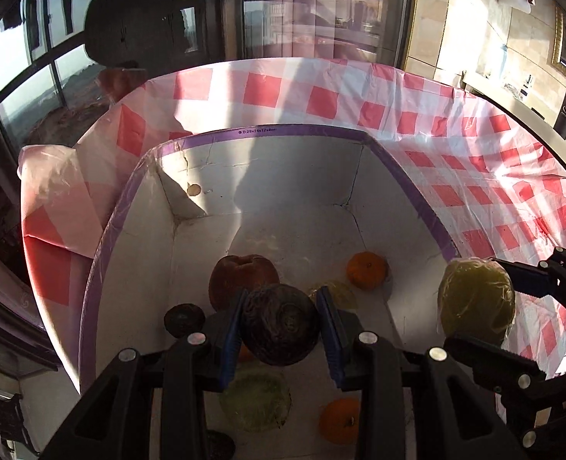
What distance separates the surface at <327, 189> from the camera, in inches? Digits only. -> 11.9
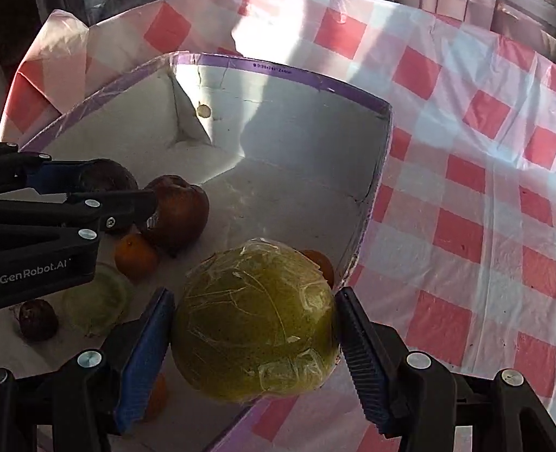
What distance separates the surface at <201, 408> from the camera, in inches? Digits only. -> 8.2
